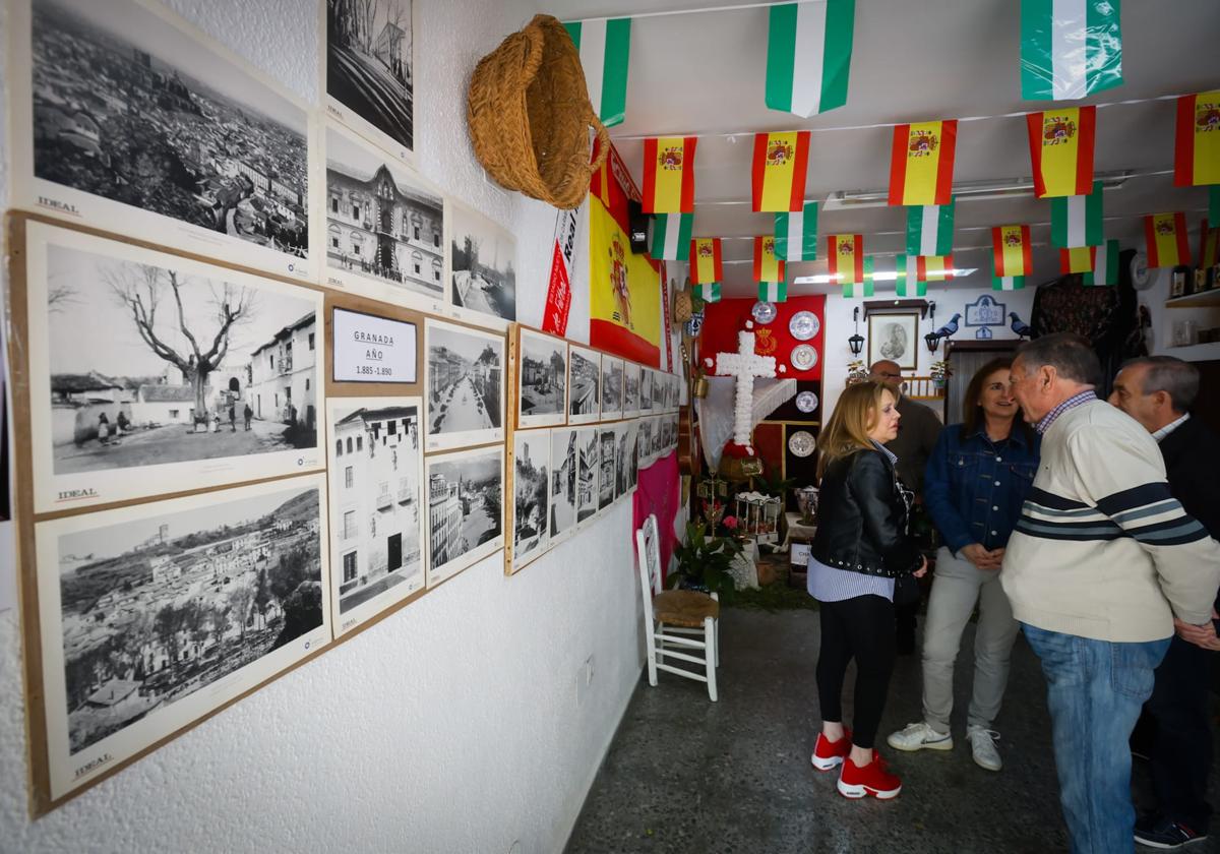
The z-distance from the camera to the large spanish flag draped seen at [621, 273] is 3.01 m.
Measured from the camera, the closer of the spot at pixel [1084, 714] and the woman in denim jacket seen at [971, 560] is the spot at pixel [1084, 714].
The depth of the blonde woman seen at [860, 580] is 2.42 m.
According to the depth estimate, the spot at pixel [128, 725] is 0.97 m from the camera.
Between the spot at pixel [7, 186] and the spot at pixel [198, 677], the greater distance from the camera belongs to the spot at pixel [198, 677].
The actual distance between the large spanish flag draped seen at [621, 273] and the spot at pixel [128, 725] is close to 2.45 m.
